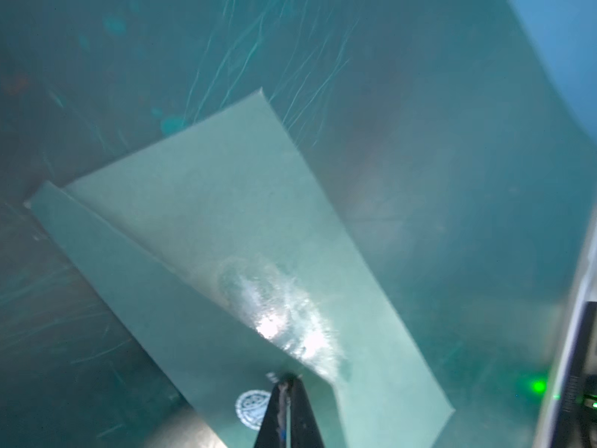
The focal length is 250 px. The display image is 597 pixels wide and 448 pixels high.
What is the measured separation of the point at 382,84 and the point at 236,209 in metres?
0.128

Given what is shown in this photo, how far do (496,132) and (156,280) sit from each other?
27.8 centimetres

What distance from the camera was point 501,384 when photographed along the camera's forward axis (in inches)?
7.52

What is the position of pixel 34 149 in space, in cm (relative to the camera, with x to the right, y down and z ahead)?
(-9.9, -2.6, 9.2)

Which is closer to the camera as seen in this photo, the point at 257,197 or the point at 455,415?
the point at 257,197

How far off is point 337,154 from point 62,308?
14.3cm

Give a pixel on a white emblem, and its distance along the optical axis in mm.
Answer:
[250, 407], 110 mm

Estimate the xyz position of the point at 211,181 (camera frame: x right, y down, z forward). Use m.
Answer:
(-0.041, -0.018, 0.118)

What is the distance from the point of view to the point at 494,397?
0.185 m

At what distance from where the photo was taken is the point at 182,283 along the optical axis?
4.18 inches

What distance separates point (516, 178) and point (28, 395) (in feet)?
1.110

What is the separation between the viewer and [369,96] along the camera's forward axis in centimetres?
16.8

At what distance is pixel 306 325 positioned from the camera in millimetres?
128

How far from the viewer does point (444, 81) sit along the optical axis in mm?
204

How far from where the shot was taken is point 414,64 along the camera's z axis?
0.627 feet

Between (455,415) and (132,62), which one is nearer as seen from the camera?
(132,62)

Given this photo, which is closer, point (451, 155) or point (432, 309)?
point (432, 309)

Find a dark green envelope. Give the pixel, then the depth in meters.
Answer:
(226, 217), 0.118 meters

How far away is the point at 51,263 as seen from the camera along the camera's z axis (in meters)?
0.089
